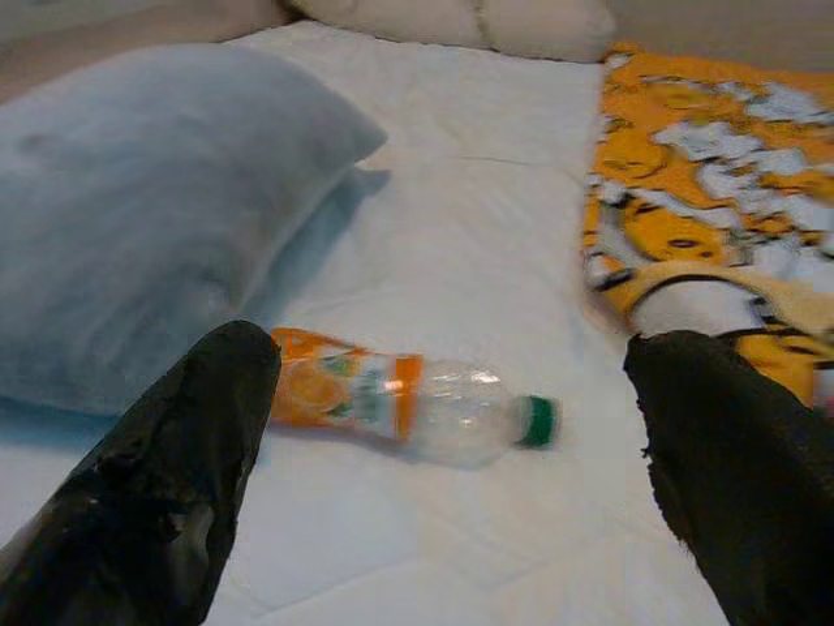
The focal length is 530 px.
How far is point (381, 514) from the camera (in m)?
0.291
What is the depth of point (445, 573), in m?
0.271
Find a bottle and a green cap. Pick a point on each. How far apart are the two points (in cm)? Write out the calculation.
Bottle: pixel (450, 411), depth ≈ 30.5 cm
Green cap: pixel (542, 410), depth ≈ 31.6 cm
Difference in the image plane ≈ 5.6 cm
Depth difference = 31.6 - 30.5 = 1.1 cm
Straight-line distance = √(difference in the image plane² + depth difference²) = √(5.6² + 1.1²) = 5.7 cm
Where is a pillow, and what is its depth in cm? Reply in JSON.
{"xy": [163, 168], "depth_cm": 29.6}
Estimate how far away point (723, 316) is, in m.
0.352
